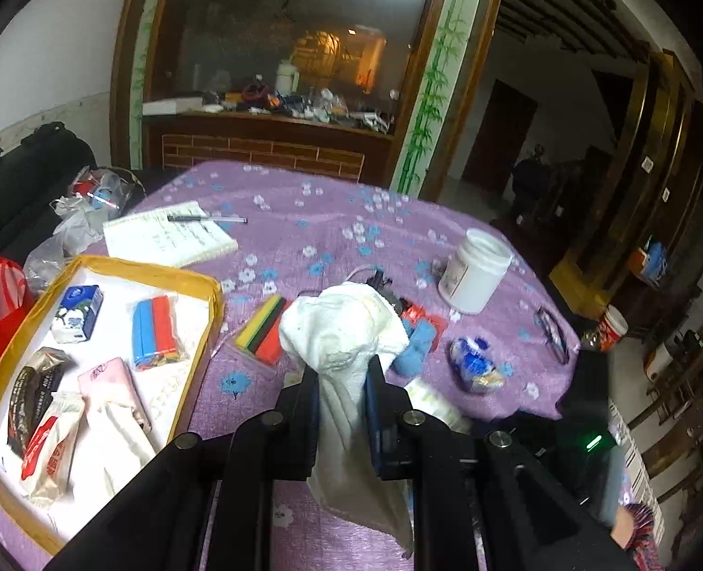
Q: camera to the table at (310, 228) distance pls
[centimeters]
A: 49.0 centimeters
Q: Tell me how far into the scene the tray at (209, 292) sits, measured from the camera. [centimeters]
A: 28.0 centimeters
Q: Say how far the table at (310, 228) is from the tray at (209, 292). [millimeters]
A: 250 millimeters
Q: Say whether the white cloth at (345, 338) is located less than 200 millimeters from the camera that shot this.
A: yes
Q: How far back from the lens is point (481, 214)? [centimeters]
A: 320.8 centimeters
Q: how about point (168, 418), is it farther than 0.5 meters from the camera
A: no
